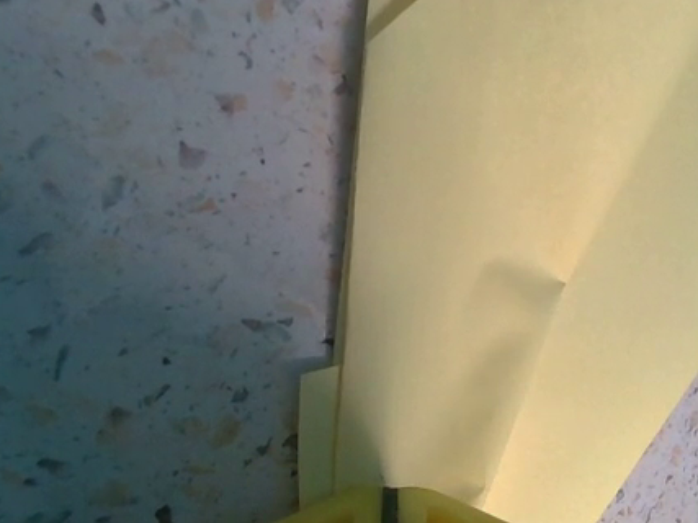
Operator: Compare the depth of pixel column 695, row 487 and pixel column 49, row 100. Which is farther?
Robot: pixel column 695, row 487
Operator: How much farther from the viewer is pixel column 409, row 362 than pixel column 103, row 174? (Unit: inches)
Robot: 0.9 inches
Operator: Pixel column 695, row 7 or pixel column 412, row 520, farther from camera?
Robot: pixel column 695, row 7
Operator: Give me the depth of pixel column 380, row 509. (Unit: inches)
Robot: 3.1 inches
